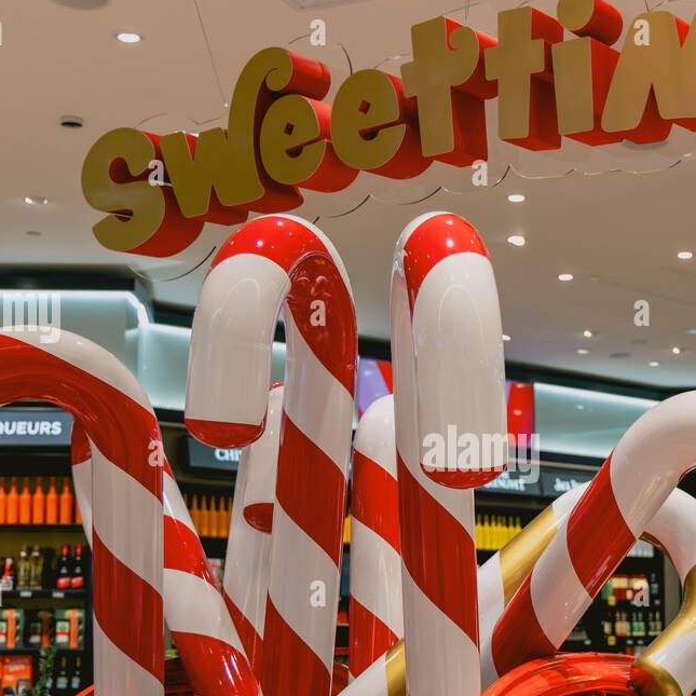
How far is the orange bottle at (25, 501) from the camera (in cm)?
811.7
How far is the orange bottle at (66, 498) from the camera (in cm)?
813.3
